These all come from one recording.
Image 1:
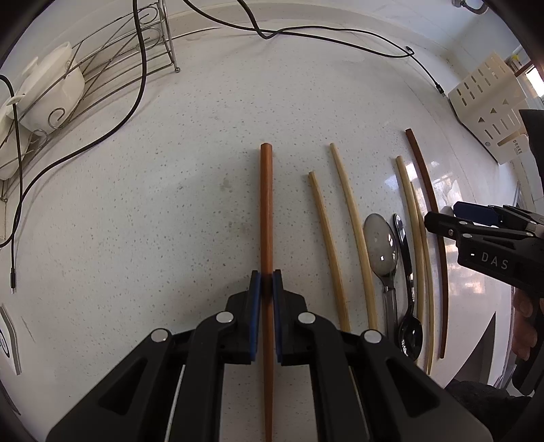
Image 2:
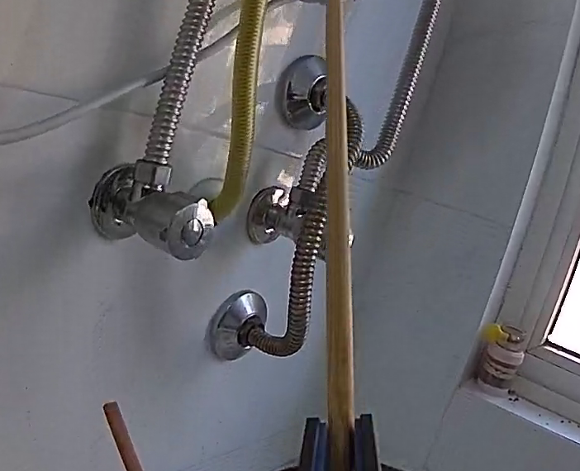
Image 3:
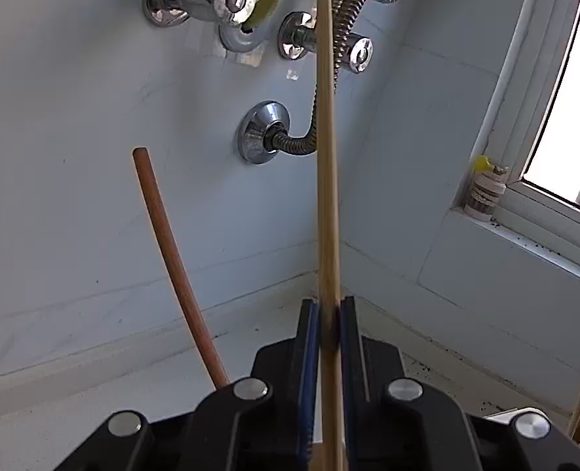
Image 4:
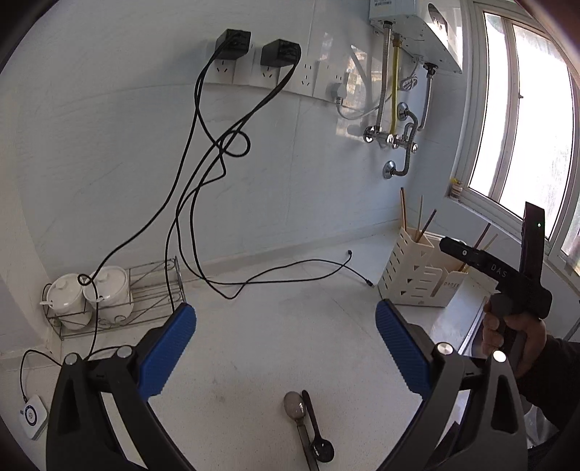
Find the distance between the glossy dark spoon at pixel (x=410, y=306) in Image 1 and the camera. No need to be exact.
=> The distance between the lens and the glossy dark spoon at pixel (x=410, y=306) in Image 1 is 13 cm.
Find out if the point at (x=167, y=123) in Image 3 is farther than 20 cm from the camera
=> yes
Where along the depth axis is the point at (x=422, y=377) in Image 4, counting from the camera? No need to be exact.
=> The distance from the camera to the point at (x=422, y=377) in Image 4 is 6 cm.
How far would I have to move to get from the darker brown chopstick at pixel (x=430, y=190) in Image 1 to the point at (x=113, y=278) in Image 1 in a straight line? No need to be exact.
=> The 3D distance between the darker brown chopstick at pixel (x=430, y=190) in Image 1 and the point at (x=113, y=278) in Image 1 comes to 29 cm.
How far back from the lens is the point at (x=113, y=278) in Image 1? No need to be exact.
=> The z-distance from the camera to the point at (x=113, y=278) in Image 1 is 12 cm.
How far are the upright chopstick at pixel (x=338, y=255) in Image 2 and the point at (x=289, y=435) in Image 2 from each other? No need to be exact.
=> The 3D distance between the upright chopstick at pixel (x=338, y=255) in Image 2 and the point at (x=289, y=435) in Image 2 comes to 51 cm.
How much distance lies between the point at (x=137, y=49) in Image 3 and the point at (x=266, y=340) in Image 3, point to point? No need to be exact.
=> Taking depth into account, the point at (x=137, y=49) in Image 3 and the point at (x=266, y=340) in Image 3 are 37 cm apart.
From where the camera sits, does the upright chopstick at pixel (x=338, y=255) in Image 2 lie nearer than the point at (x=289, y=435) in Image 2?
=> yes
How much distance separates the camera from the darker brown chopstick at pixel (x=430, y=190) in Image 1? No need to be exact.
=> Seen from the camera, the darker brown chopstick at pixel (x=430, y=190) in Image 1 lies at a depth of 16 cm.
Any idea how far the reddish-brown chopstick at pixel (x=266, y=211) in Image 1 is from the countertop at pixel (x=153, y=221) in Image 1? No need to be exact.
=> The 3D distance between the reddish-brown chopstick at pixel (x=266, y=211) in Image 1 and the countertop at pixel (x=153, y=221) in Image 1 comes to 8 cm.
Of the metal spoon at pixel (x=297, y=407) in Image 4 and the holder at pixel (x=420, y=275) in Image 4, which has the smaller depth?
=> Comparing the metal spoon at pixel (x=297, y=407) in Image 4 and the holder at pixel (x=420, y=275) in Image 4, the smaller distance from the camera belongs to the metal spoon.
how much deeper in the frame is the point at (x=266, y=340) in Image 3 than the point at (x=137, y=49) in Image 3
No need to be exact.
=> The front-to-back separation from the point at (x=137, y=49) in Image 3 back to the point at (x=266, y=340) in Image 3 is 26 cm.
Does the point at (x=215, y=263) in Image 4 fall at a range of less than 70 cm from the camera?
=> yes
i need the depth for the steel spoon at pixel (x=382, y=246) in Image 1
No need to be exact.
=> Along the camera's viewing axis, the steel spoon at pixel (x=382, y=246) in Image 1 is 14 cm out.
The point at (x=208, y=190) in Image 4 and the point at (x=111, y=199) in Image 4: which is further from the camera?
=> Of the point at (x=208, y=190) in Image 4 and the point at (x=111, y=199) in Image 4, the one sitting further away is the point at (x=208, y=190) in Image 4.
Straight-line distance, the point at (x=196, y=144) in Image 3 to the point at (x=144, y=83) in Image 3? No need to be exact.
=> Between the point at (x=196, y=144) in Image 3 and the point at (x=144, y=83) in Image 3, the distance is 8 cm.
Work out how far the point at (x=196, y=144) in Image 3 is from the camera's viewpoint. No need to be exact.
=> The distance from the camera to the point at (x=196, y=144) in Image 3 is 33 cm.
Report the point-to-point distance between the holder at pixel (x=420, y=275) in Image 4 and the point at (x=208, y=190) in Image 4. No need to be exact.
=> The actual distance between the holder at pixel (x=420, y=275) in Image 4 and the point at (x=208, y=190) in Image 4 is close to 47 cm.
